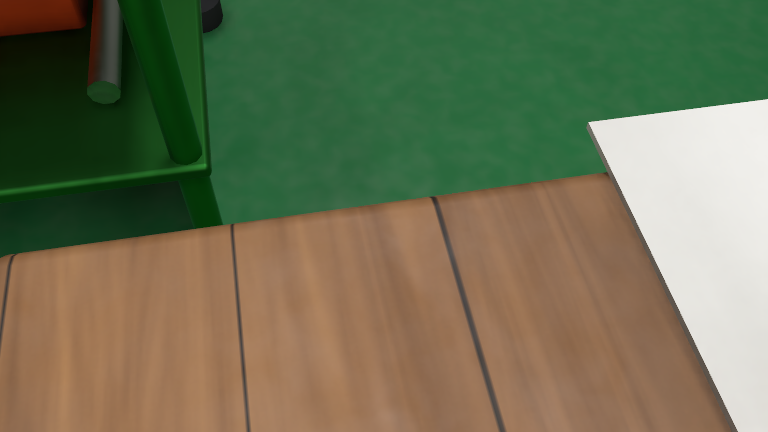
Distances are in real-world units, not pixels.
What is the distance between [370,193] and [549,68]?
1.801 feet

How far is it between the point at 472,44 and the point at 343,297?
54.31 inches

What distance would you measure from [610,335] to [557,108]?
1245 mm

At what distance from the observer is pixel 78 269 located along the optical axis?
386 millimetres

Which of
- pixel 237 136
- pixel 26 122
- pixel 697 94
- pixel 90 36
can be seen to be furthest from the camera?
pixel 697 94

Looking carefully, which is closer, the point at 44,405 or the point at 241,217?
the point at 44,405

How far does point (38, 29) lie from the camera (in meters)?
1.07

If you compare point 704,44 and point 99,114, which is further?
point 704,44

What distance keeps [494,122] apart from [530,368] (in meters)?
1.21

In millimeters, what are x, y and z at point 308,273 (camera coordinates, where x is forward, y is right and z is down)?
(389, -41, 32)

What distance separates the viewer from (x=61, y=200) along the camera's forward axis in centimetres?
137.1

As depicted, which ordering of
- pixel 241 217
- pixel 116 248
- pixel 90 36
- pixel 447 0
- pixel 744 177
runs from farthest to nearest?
pixel 447 0
pixel 241 217
pixel 90 36
pixel 744 177
pixel 116 248

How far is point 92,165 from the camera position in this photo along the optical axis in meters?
0.93

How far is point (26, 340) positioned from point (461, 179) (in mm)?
1128

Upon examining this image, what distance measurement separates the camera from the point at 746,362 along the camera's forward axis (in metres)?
0.36

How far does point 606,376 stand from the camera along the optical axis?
359 millimetres

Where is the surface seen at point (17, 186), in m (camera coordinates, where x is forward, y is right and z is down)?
(0.909, -0.470, -0.038)

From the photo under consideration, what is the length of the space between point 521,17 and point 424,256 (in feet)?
4.78

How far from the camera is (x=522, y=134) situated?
150.4 cm

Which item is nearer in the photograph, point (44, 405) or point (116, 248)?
point (44, 405)

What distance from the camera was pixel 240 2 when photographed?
173.1cm

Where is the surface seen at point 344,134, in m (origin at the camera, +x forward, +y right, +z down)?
(1.491, -0.083, -0.171)

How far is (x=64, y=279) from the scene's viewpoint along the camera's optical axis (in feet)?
1.25
